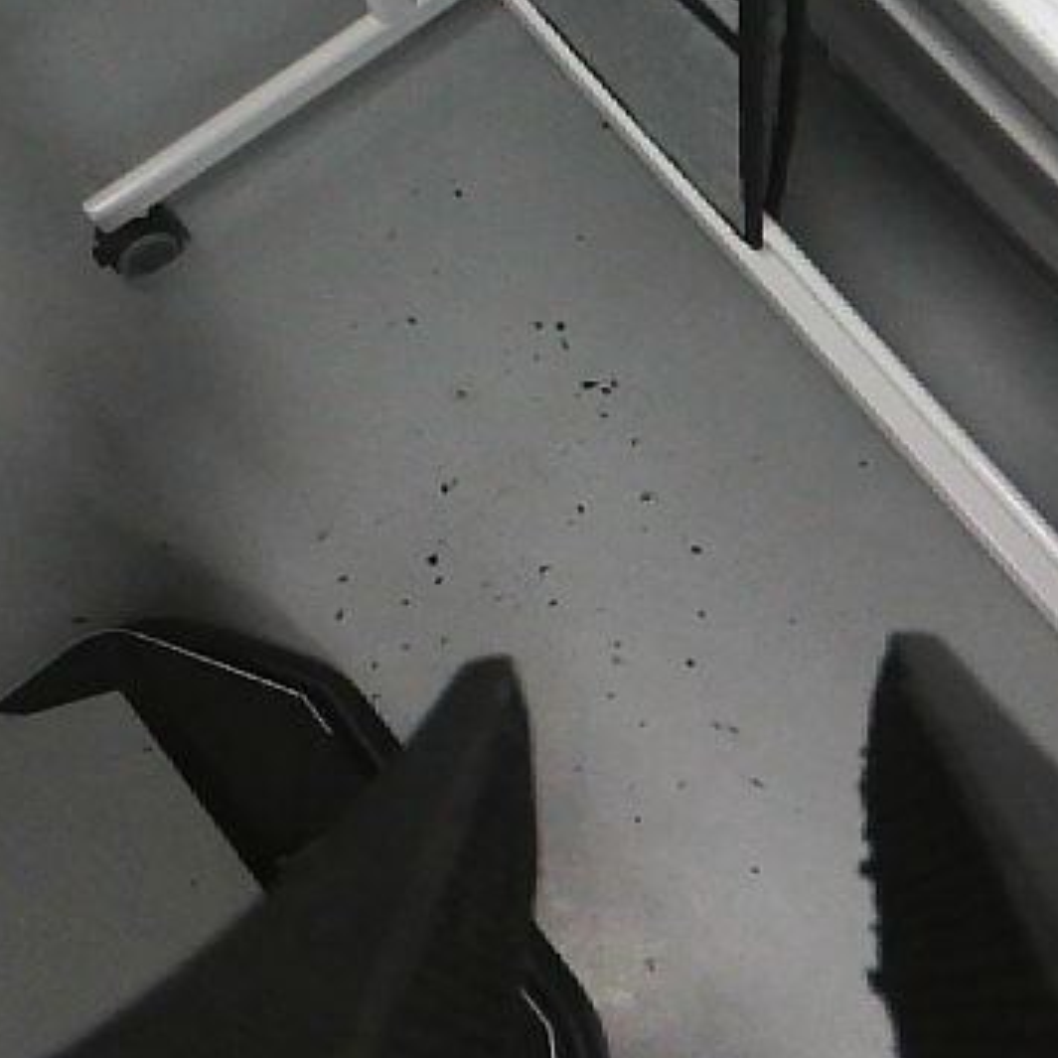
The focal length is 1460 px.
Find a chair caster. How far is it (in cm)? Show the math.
Pixel: (150, 242)
Endpoints: (97, 265), (184, 226)
Size in the image = √((184 - 97)² + (265 - 226)²) = 95 px
True size ≈ 7.3 cm
Distance = focal length · true size / size in the image = 1460 · 7.3 / 95 = 112.2 cm
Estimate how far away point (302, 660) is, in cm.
105.1
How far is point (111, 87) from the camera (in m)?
1.235
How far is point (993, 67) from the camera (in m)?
0.422
